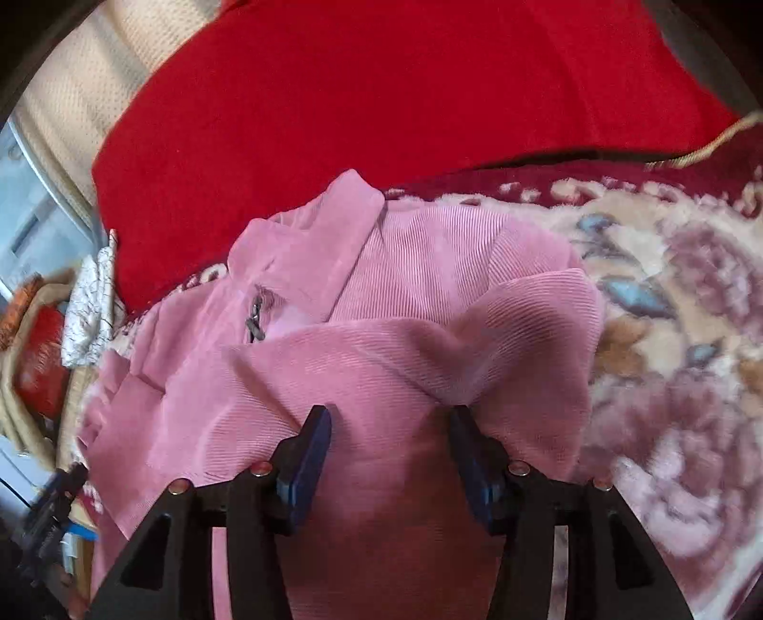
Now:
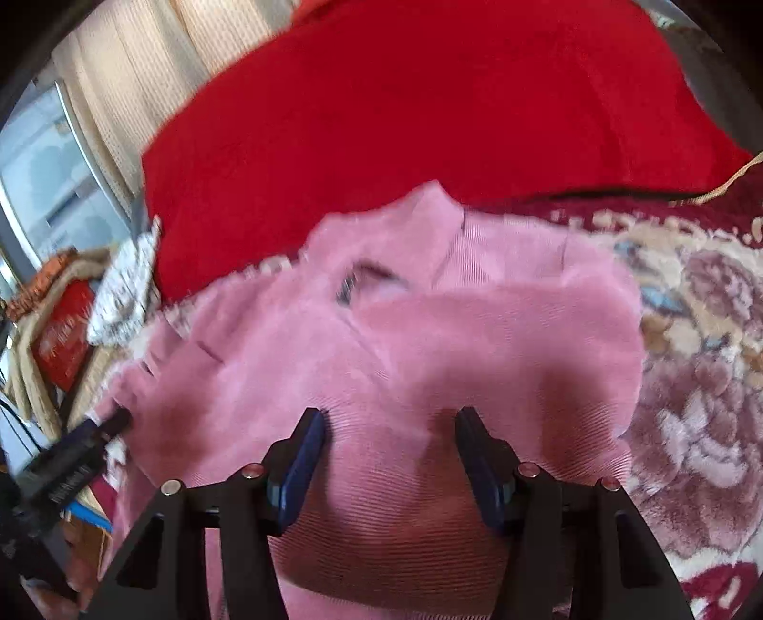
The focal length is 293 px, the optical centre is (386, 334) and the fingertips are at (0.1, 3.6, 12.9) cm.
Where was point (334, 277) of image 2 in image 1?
[248, 297]
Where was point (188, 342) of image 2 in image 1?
[130, 373]
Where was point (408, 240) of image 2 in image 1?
[314, 245]
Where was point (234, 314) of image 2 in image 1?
[170, 337]
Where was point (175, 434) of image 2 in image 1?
[131, 474]
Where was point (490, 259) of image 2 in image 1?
[409, 261]
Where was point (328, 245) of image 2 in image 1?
[248, 255]
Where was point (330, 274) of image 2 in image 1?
[245, 292]
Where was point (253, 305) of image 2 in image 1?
[188, 325]
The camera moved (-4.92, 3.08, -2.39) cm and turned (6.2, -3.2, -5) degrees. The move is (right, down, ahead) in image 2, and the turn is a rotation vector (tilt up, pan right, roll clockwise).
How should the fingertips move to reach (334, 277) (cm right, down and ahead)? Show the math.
Same point in image 1: (248, 297)
Lens distortion: too large to triangulate
Depth by eye ≈ 24.4 cm
Right of the camera ≈ -4.5 cm
Down from the camera ≈ -4.9 cm
Offset = (right, down, depth) - fingertips = (-4.5, -4.9, 24.4) - (0.1, 3.6, 12.9) = (-4.6, -8.5, 11.5) cm
Between the fingers? no
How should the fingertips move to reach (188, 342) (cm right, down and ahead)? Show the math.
Same point in image 1: (130, 373)
Lens distortion: too large to triangulate
Depth by eye ≈ 24.3 cm
Right of the camera ≈ -19.8 cm
Down from the camera ≈ 0.7 cm
Offset = (right, down, depth) - fingertips = (-19.8, 0.7, 24.3) - (0.1, 3.6, 12.9) = (-19.9, -2.9, 11.4) cm
Between the fingers? no
